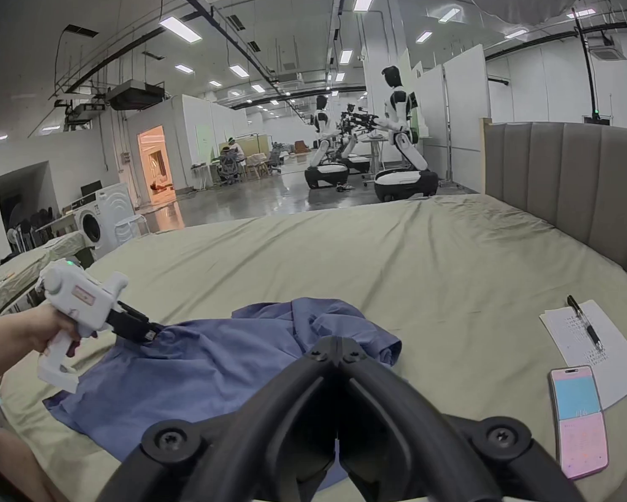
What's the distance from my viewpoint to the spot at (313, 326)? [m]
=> 0.342 m
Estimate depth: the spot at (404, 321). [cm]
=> 36.6 cm
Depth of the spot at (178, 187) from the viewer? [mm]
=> 6803 mm
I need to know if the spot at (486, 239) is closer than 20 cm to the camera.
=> no
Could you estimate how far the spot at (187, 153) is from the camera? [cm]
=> 631.0 cm
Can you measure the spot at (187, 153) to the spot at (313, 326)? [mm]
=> 7724 mm
